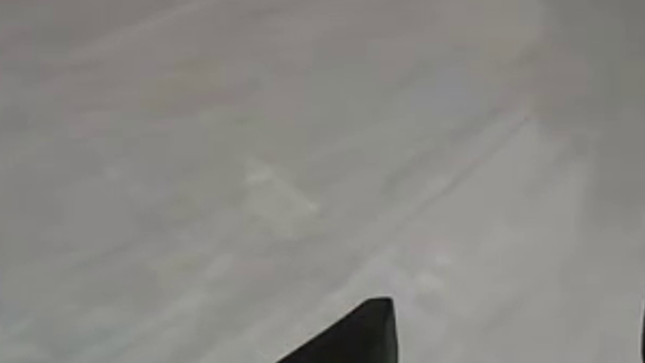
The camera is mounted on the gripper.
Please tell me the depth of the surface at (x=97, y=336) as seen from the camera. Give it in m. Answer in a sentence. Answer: The distance between the lens and the surface at (x=97, y=336) is 0.17 m.
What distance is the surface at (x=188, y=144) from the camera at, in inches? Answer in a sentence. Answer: In camera coordinates, the surface at (x=188, y=144) has a depth of 8 in.
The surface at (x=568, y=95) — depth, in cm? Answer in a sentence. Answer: The camera is separated from the surface at (x=568, y=95) by 22 cm.
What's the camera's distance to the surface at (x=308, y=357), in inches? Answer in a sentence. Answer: The surface at (x=308, y=357) appears at a camera distance of 3 in.
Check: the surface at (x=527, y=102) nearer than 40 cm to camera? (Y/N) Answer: Y
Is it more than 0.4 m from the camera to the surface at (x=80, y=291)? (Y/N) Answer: N
